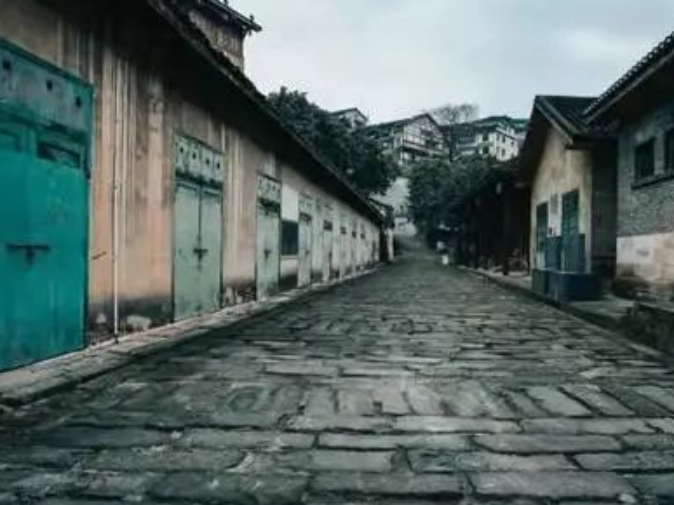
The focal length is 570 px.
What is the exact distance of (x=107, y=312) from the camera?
661cm

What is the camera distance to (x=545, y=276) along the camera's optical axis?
491 inches

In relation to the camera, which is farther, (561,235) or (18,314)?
(561,235)

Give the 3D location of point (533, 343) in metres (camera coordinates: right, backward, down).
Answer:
(2.44, -6.76, 1.13)

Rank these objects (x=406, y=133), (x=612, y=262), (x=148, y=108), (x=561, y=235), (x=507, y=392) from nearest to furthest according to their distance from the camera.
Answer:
(x=507, y=392)
(x=148, y=108)
(x=612, y=262)
(x=561, y=235)
(x=406, y=133)

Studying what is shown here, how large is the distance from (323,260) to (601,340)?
42.5ft

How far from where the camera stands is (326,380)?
4.89 m

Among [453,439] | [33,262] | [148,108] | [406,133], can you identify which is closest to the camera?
[453,439]

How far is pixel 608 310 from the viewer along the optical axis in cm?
891

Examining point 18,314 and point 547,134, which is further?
point 547,134

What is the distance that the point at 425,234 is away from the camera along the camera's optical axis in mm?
61542

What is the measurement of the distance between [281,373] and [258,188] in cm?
723

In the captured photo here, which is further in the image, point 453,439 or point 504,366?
point 504,366

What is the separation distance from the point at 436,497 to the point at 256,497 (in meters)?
0.81

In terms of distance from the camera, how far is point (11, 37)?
513 cm

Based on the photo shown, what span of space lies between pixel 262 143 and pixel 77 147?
6.32 metres

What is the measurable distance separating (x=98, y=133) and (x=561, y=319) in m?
7.34

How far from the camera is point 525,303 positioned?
12077 millimetres

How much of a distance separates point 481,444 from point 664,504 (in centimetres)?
104

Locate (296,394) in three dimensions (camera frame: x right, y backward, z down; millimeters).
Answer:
(-290, -4431, 1094)

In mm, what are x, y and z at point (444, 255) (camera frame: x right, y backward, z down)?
(9552, -48870, 248)

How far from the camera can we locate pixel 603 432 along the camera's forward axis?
3372 mm

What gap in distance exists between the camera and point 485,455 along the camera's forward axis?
3052 millimetres
